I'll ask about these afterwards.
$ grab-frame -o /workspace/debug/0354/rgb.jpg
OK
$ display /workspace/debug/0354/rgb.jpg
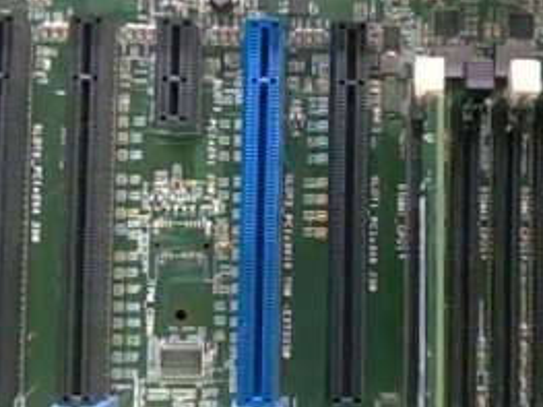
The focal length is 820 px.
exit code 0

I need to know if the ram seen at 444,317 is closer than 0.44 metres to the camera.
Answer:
yes
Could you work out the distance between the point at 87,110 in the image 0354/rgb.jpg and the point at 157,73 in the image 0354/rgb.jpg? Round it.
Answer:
Straight line: 0.02 metres.
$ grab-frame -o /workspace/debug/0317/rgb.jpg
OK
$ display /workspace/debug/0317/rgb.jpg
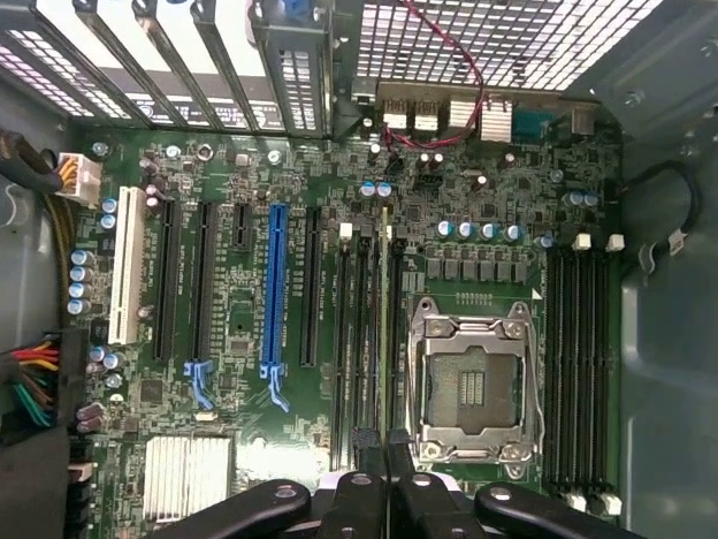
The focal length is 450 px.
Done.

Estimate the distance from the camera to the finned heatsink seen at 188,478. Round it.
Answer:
The depth is 0.24 metres.
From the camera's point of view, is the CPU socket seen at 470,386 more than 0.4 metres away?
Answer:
no
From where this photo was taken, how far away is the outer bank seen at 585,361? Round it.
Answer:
Maybe 0.26 metres.
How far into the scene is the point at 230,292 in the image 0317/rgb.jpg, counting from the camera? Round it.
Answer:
The camera is 0.26 metres from the point at 230,292 in the image 0317/rgb.jpg.
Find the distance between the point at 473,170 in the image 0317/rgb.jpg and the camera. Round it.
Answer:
I'd say 0.27 metres.
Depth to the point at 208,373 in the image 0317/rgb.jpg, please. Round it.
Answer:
The camera is 0.25 metres from the point at 208,373 in the image 0317/rgb.jpg.
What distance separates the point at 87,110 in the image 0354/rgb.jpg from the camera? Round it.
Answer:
The camera is 0.20 metres from the point at 87,110 in the image 0354/rgb.jpg.
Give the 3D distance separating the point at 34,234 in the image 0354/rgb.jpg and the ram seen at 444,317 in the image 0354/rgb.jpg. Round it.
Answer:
Estimated: 0.10 metres.
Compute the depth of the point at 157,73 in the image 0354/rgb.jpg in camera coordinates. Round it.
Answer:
Approximately 0.20 metres.
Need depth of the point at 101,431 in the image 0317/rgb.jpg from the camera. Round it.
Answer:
Around 0.25 metres.
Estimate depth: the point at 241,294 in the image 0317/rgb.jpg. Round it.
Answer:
It's about 0.26 metres away.
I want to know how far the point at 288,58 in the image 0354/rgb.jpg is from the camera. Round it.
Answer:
Estimated at 0.20 metres.
